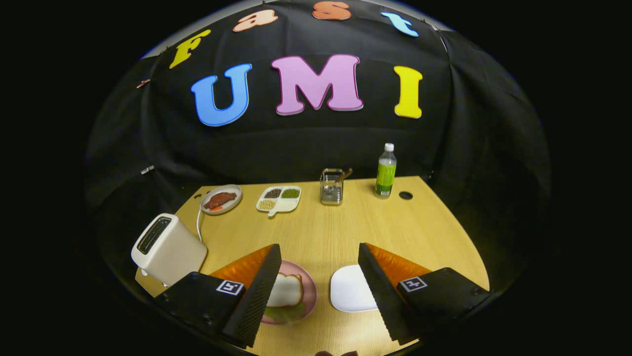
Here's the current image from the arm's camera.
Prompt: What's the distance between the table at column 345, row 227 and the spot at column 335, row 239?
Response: 2.1 in

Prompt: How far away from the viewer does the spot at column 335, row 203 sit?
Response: 20.8 in

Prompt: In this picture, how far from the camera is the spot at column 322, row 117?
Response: 22.8 in

